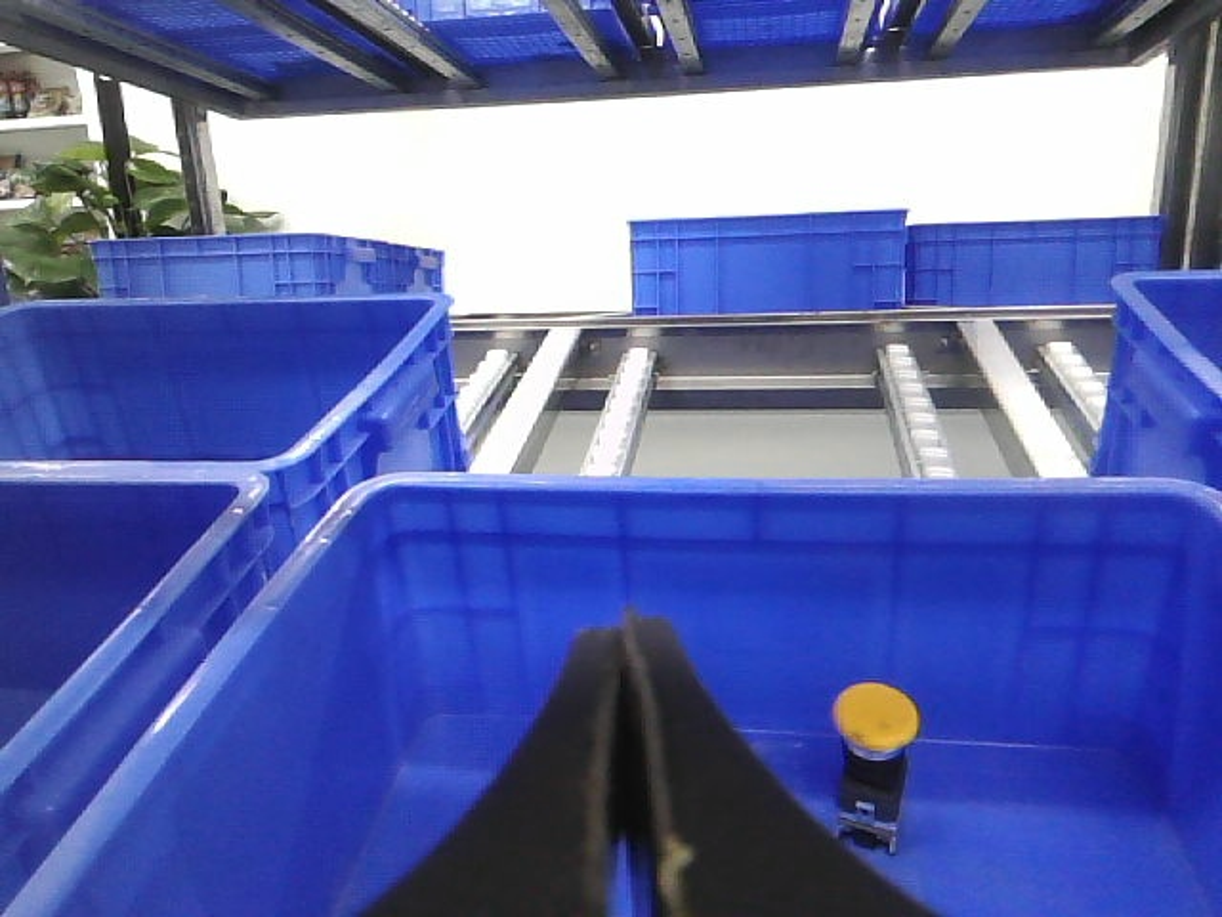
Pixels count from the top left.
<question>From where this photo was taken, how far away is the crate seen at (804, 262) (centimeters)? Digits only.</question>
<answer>132.6</answer>
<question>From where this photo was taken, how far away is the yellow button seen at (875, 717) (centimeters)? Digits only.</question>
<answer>42.5</answer>
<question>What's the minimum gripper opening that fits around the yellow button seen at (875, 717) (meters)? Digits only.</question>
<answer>0.038</answer>
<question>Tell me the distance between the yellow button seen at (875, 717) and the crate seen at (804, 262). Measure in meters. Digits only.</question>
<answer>0.987</answer>
